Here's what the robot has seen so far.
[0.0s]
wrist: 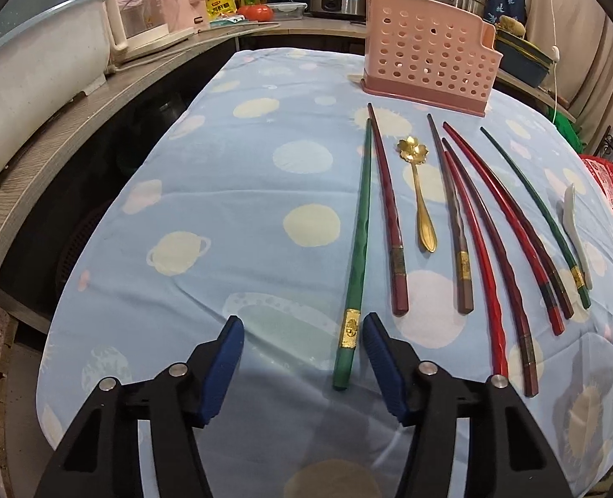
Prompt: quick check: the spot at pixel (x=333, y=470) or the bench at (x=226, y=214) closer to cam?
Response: the spot at pixel (x=333, y=470)

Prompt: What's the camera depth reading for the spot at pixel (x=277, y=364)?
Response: about 11.4 cm

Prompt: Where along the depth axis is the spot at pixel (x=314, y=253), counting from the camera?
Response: about 14.8 cm

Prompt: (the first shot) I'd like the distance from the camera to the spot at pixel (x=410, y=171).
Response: about 19.0 cm

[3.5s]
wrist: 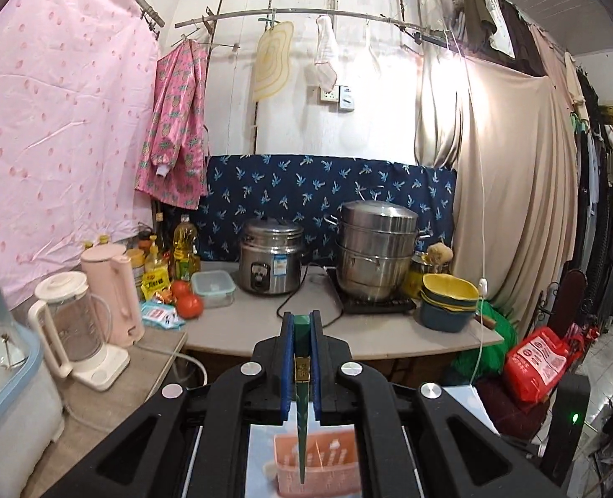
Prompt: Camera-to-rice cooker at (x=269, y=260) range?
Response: about 88.7 cm

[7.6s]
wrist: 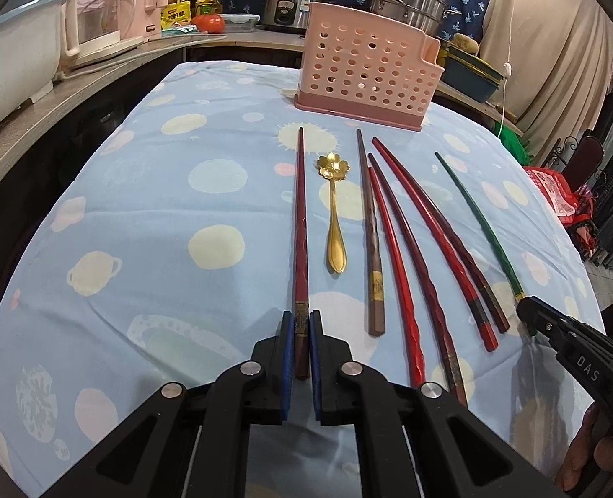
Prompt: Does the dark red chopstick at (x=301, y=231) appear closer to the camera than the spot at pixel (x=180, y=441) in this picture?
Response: no

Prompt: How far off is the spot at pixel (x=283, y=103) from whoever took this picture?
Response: about 29.6 cm

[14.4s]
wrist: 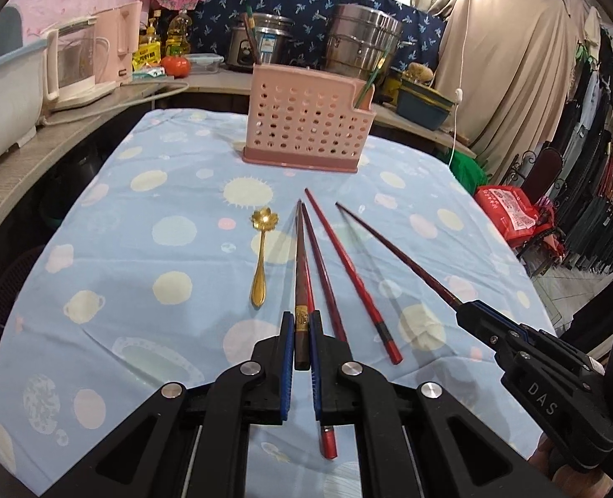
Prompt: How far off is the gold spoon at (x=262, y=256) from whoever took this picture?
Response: about 24.1 cm

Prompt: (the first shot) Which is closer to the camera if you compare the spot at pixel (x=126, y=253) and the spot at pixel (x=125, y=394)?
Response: the spot at pixel (x=125, y=394)

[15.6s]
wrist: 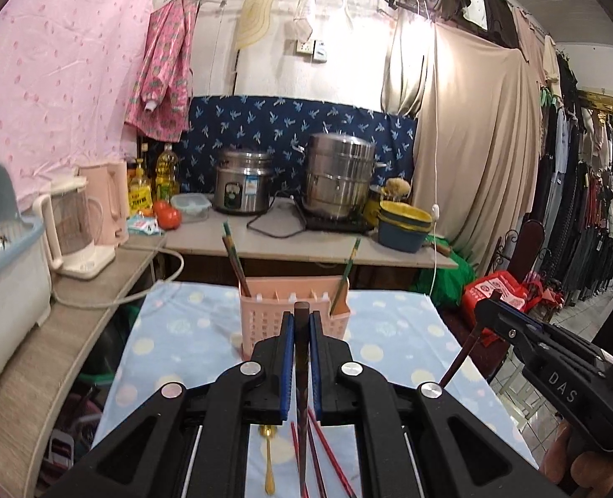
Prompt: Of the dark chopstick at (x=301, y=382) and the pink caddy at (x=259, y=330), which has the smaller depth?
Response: the dark chopstick

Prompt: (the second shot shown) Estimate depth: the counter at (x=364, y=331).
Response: about 77.0 cm

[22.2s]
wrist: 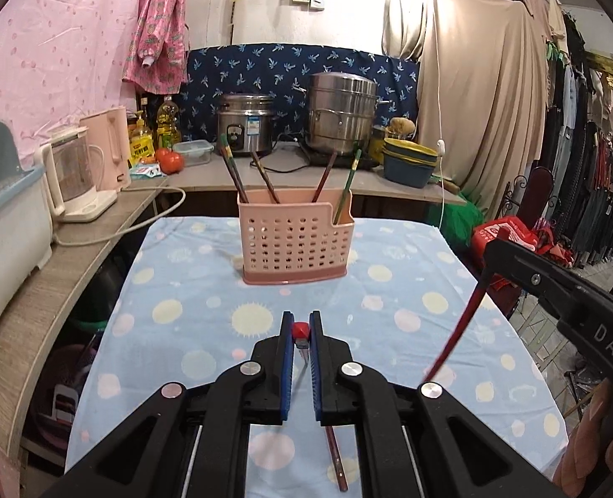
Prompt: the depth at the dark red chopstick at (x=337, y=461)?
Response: about 20.1 cm

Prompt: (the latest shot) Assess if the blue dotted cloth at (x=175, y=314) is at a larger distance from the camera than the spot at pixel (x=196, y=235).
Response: no

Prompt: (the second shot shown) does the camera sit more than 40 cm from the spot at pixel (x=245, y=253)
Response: yes

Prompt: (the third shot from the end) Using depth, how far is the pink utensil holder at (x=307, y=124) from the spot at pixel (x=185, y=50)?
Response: about 89.6 cm

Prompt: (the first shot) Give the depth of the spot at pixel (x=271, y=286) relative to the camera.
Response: about 13.7 cm

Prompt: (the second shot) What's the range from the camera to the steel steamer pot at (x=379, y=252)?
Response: about 80.3 cm

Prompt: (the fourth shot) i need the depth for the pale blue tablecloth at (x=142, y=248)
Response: about 21.3 cm

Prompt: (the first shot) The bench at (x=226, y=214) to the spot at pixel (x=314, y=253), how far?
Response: about 6.6 cm

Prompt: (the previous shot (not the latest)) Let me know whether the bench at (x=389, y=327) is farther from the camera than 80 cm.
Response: no

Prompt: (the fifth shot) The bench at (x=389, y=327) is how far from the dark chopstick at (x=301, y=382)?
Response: about 50.2 cm

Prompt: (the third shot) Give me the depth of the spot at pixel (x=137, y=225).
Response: about 15.0 cm

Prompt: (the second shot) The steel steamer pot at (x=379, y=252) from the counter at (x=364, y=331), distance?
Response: about 25.7 cm

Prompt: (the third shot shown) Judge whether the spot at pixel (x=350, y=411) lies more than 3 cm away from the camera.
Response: yes

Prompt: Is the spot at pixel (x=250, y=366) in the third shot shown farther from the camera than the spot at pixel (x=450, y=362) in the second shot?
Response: no

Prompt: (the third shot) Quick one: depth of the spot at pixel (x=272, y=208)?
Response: about 17.7 cm

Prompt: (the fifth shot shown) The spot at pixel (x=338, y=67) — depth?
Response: about 113.8 cm

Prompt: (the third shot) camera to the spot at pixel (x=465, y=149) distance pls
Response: about 32.4 cm

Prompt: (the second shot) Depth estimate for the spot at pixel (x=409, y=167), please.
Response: about 109.4 cm

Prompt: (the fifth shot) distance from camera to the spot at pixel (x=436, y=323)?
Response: about 58.7 cm

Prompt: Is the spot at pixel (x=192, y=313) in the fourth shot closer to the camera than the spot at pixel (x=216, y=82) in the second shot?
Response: yes

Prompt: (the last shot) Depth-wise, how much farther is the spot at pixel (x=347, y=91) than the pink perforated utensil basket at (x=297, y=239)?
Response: about 38.5 cm

